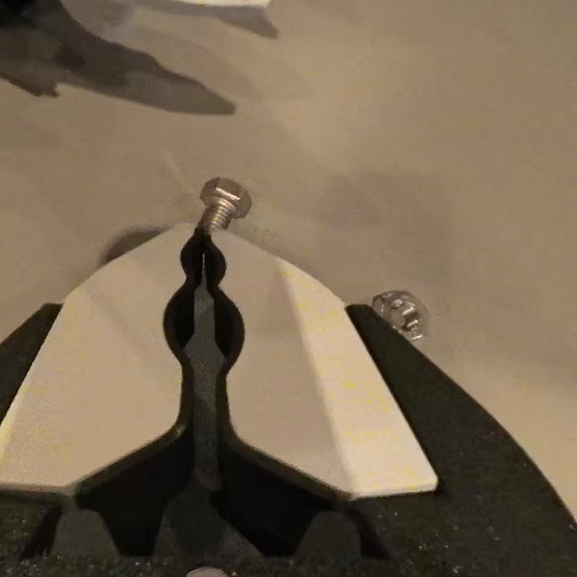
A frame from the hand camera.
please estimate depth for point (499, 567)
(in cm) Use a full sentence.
Seen from the camera, point (499, 567) lies at a depth of 6 centimeters.

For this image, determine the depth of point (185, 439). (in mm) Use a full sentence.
The z-distance from the camera to point (185, 439) is 70 millimeters.

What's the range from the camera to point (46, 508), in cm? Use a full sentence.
The camera is separated from point (46, 508) by 6 centimeters.

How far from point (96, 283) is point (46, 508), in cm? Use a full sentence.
The estimated distance from point (96, 283) to point (46, 508) is 5 centimeters.

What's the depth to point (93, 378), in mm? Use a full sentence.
The z-distance from the camera to point (93, 378) is 75 millimeters.

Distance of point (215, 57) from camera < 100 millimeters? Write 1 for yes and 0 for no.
0

